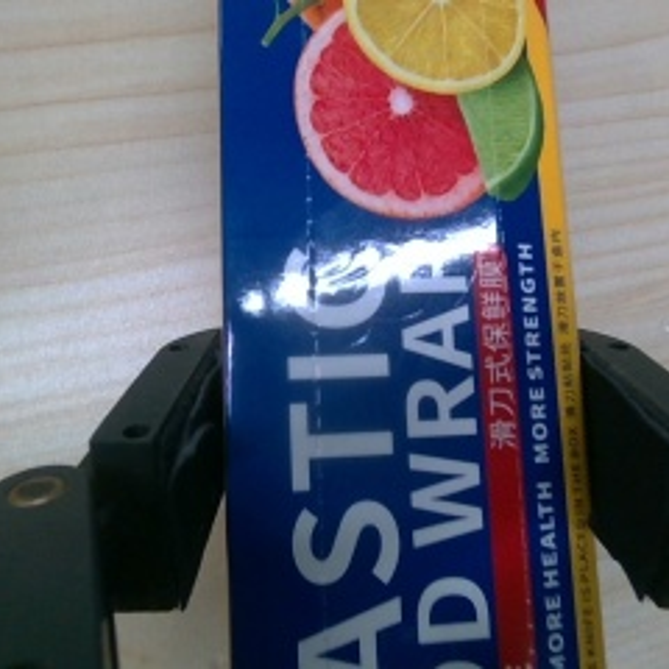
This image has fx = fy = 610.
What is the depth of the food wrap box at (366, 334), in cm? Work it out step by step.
Physical size ≈ 5.0 cm
Edges: (228, 337), (576, 330)
Size in pixels = sqrt((576 - 228)^2 + (337 - 330)^2) = 348 px
Distance from the camera = focal length * physical size / size in pixels = 610 * 5.0 / 348 = 8.8 cm
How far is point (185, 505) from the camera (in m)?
0.075
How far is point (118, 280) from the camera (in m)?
0.130
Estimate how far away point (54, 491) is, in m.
0.065
